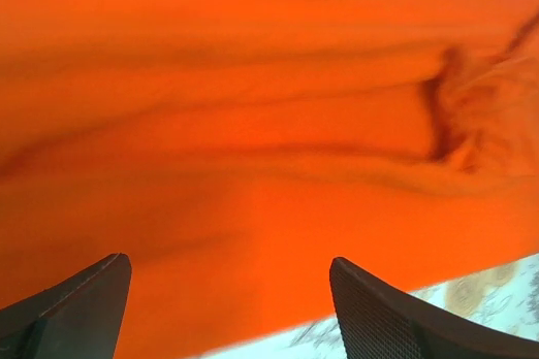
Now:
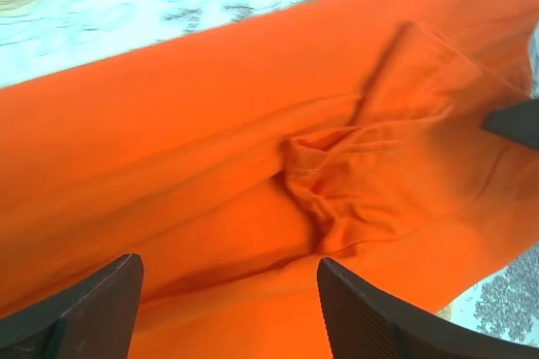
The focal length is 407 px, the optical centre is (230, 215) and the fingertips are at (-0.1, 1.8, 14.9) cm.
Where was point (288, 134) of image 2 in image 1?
[454, 46]
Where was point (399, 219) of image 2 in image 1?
[515, 160]
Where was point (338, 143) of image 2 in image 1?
[495, 67]
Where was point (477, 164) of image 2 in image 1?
out of view
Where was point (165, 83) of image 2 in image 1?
out of view
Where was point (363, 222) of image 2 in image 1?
[487, 151]
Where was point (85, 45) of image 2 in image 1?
out of view
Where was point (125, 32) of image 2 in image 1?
out of view
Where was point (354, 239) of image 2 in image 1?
[475, 163]
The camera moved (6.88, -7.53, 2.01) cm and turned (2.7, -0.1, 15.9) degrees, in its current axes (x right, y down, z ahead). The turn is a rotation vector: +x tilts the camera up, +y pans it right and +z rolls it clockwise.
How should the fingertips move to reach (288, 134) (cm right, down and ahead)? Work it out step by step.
In image 1: (454, 46)
Lens distortion: small
With the camera's turn undone = (454, 46) rotated by (-2.7, 0.1, -15.9) degrees = (399, 14)
Shift in y = 14 - 134 = -120 px
Pixels from centre = 14 - 215 = -201 px
Depth = (focal length * move down - pixels from centre * move ahead) / shift = (407 * (-7.53) - (-201) * 2.01) / (-120) = (-3064.71 - (-404.01)) / (-120) = -2660.7 / (-120) = 22.2 cm
Right of the camera = (x - centre x) * depth / focal length = (288 - 230) * 22.2 / 407 = 3.2 cm
Down from the camera = (y - centre y) * depth / focal length = (134 - 215) * 22.2 / 407 = -4.4 cm
Offset = (right, down, depth) - fingertips = (3.2, -4.4, 22.2) - (-0.1, 1.8, 14.9) = (3.3, -6.2, 7.3) cm
Between the fingers? no
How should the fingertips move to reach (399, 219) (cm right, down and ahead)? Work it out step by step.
In image 1: (515, 160)
Lens distortion: small
With the camera's turn undone = (515, 160) rotated by (-2.7, 0.1, -15.9) degrees = (490, 104)
Shift in y = 104 - 219 = -115 px
Pixels from centre = 104 - 215 = -111 px
Depth = (focal length * move down - pixels from centre * move ahead) / shift = (407 * (-7.53) - (-111) * 2.01) / (-115) = (-3064.71 - (-223.11)) / (-115) = -2841.6 / (-115) = 24.7 cm
Right of the camera = (x - centre x) * depth / focal length = (399 - 230) * 24.7 / 407 = 10.3 cm
Down from the camera = (y - centre y) * depth / focal length = (219 - 215) * 24.7 / 407 = 0.2 cm
Offset = (right, down, depth) - fingertips = (10.3, 0.2, 24.7) - (-0.1, 1.8, 14.9) = (10.4, -1.6, 9.8) cm
Between the fingers? no
